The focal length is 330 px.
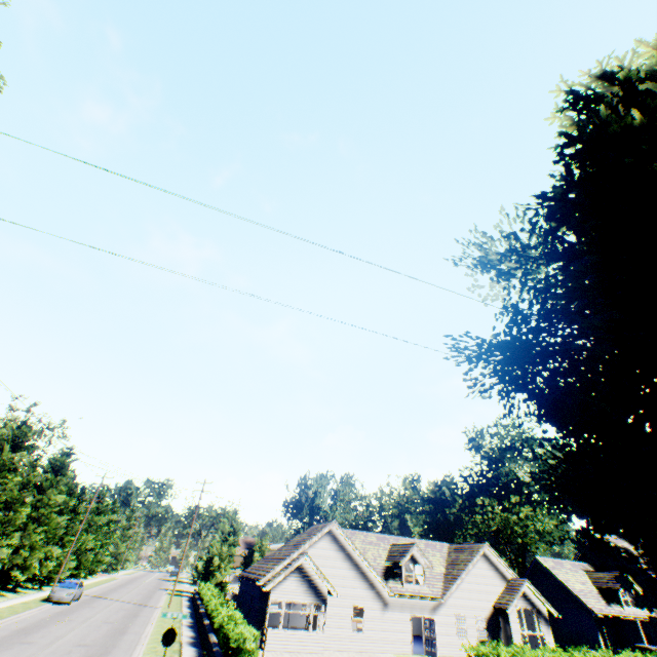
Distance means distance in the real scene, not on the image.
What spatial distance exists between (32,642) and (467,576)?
30375mm

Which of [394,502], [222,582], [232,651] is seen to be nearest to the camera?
[232,651]

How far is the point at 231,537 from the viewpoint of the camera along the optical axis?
5172 centimetres

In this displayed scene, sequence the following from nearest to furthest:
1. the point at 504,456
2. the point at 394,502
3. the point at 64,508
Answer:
1. the point at 64,508
2. the point at 504,456
3. the point at 394,502

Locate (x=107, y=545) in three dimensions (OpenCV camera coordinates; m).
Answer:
(-37.59, 36.89, 55.81)

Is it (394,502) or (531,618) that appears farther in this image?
(394,502)

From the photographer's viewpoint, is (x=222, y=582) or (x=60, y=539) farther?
(x=222, y=582)

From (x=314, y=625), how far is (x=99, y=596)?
26.6 m

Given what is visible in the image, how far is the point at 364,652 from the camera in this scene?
76.3 feet

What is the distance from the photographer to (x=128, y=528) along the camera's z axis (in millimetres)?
75188

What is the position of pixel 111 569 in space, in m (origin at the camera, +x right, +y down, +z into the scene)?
(-48.21, 53.45, 72.94)

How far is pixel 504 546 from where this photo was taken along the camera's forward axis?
60.6 m

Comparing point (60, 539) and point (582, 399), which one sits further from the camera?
point (60, 539)

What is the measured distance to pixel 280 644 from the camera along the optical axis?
835 inches

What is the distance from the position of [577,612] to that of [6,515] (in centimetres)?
5242

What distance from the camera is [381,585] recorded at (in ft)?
85.2

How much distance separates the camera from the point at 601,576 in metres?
35.1

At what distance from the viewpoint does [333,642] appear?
2308cm

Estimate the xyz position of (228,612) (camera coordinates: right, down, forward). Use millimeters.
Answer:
(-6118, 17349, 20078)

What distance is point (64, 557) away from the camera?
137 feet

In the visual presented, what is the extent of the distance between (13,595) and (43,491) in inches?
351

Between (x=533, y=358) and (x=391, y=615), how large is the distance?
91.6 ft

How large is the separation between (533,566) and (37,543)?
50.4 metres
